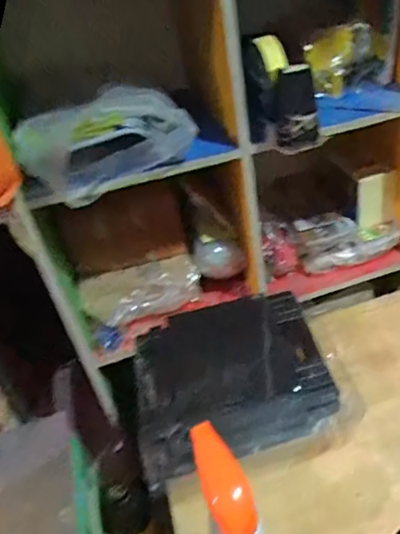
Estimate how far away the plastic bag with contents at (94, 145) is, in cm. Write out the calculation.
Opposite edges: (25, 190), (195, 122)
True size ≈ 22.6 cm
Apparent size = sqrt((195 - 25)^2 + (190 - 122)^2) = 183 px
Focal length ≈ 500 px
Distance from the camera = focal length * true size / apparent size = 500 * 22.6 / 183 = 61.7 cm
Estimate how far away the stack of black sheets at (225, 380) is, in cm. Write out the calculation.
Opposite edges: (138, 446), (331, 373)
True size ≈ 29.0 cm
Apparent size = sqrt((331 - 138)^2 + (446 - 373)^2) = 206 px
Distance from the camera = focal length * true size / apparent size = 500 * 29.0 / 206 = 70.4 cm
